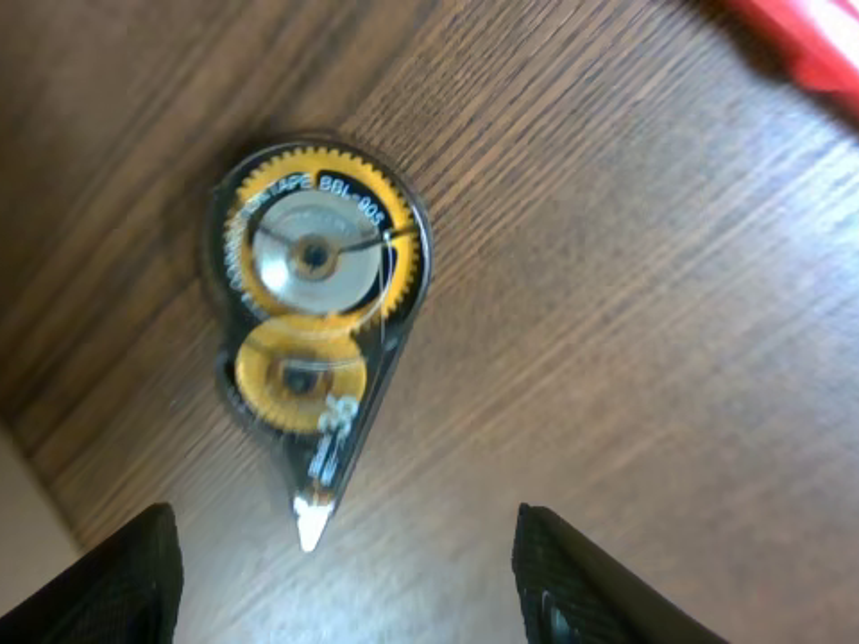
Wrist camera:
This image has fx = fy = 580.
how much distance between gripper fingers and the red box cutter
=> Approx. 0.117 m
